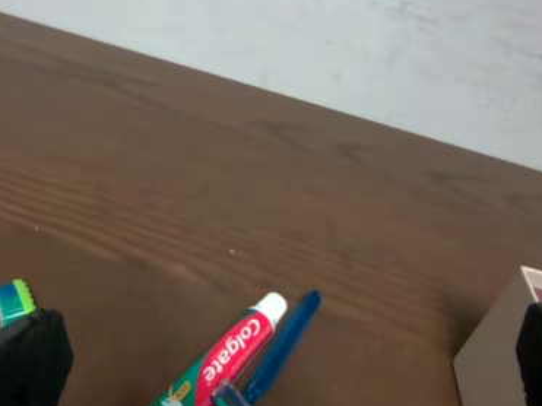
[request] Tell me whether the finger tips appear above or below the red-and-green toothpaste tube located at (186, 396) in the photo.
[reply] The finger tips appear above the red-and-green toothpaste tube located at (186, 396) in the photo.
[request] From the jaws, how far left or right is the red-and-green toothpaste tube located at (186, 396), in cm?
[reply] My estimate is 4.8 centimeters left.
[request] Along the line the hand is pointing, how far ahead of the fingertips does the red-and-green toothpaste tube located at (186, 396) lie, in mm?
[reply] 90 millimeters forward.
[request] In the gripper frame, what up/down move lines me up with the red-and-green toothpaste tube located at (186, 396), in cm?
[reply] Move 13.7 centimeters down.
